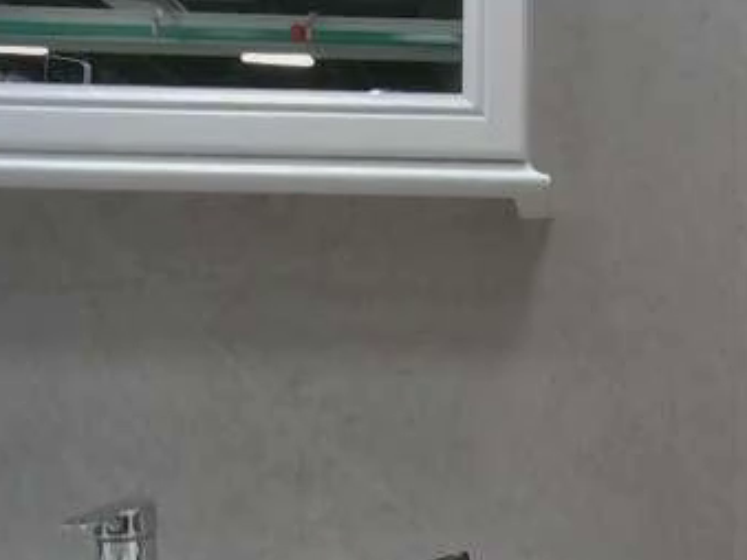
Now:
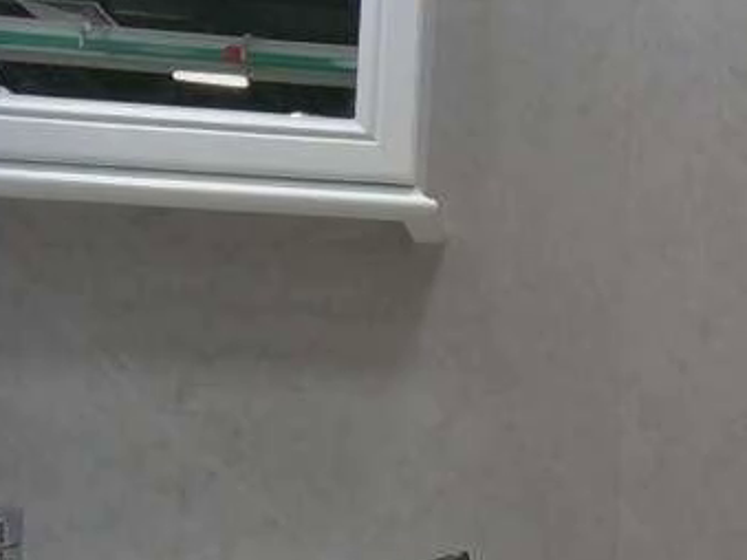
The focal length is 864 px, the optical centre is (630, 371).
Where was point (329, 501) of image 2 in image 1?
[445, 485]
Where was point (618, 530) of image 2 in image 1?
[736, 508]
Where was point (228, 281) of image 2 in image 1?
[336, 265]
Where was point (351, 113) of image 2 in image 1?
[456, 88]
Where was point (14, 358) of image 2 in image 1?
[135, 350]
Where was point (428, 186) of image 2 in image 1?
[536, 160]
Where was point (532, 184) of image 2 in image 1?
[638, 153]
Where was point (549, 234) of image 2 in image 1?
[657, 205]
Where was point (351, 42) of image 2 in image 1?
[453, 15]
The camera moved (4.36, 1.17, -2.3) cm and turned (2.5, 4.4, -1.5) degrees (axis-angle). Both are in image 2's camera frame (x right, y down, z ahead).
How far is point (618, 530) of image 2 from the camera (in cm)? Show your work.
Match in image 1: (736, 508)
Lens distortion: small
Without the rotation = (736, 508) rotated by (-2.5, -4.4, 1.5) degrees = (666, 548)
Disparity in x = 666 - 618 = 48 px
Pixels from centre = 666 - 630 = 36 px
Depth = (focal length · move right - pixels from centre · move ahead) / disparity = (864 · 4.36 - 36 · (-2.3)) / 48 = (3767.04 - (-82.8)) / 48 = 3849.84 / 48 = 80.2 cm
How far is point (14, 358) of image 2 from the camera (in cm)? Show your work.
Match in image 1: (135, 350)
Lens distortion: too large to triangulate
Depth ≈ 72.7 cm
